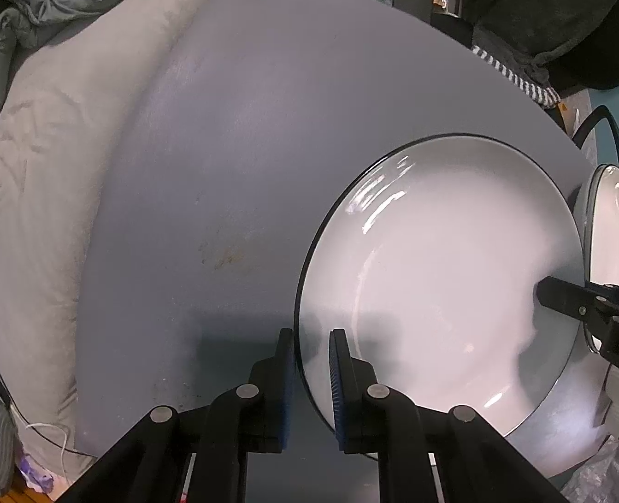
Out of the point at (195,486) and the point at (221,101), closest to the camera is the point at (195,486).
The actual distance between the point at (195,486) and the point at (221,101) is close to 0.16 meters.
From the viewpoint of this photo, the point at (404,109) is 0.14 meters away.
The point at (318,128) lies at roughly 0.14 meters from the camera.
